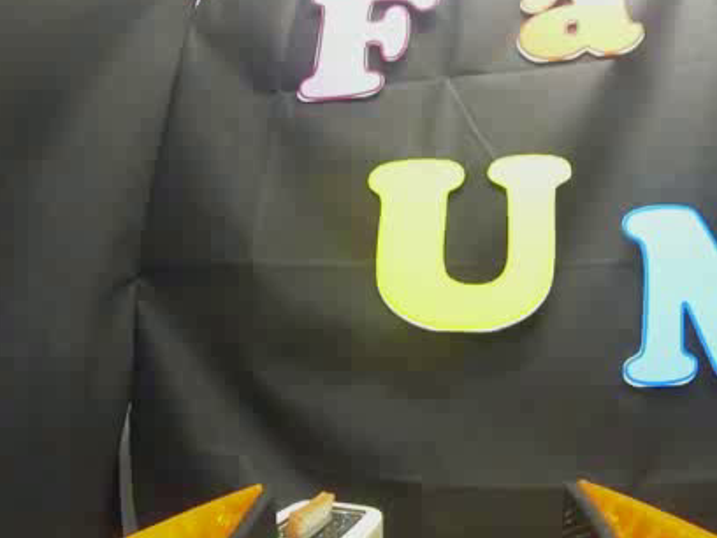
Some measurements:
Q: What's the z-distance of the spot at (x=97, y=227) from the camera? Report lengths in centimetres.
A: 96.6 centimetres
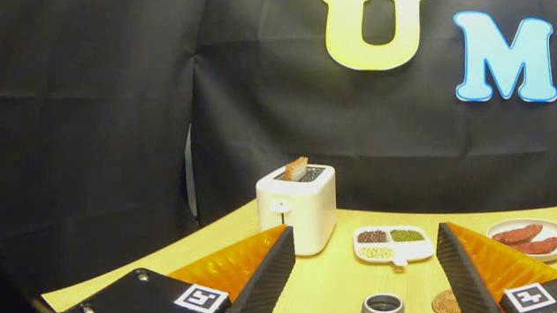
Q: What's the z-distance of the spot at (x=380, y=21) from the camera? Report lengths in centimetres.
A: 69.6 centimetres
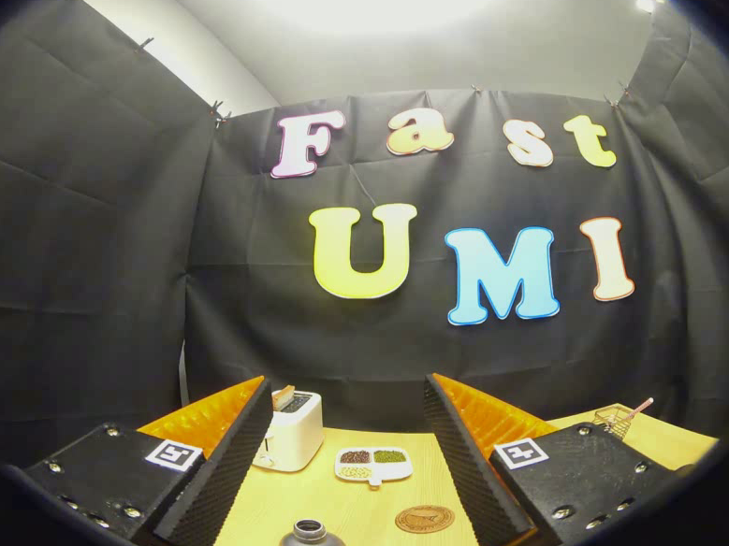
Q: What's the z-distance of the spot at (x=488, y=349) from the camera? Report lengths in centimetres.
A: 74.9 centimetres
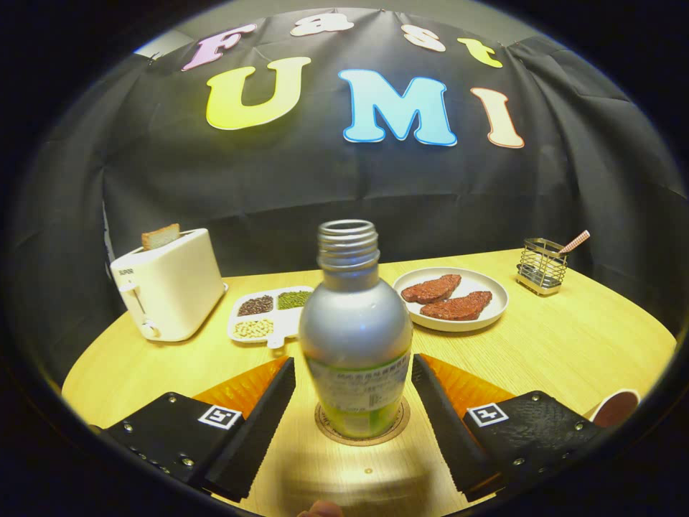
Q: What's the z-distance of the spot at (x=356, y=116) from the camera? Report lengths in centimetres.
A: 50.2 centimetres
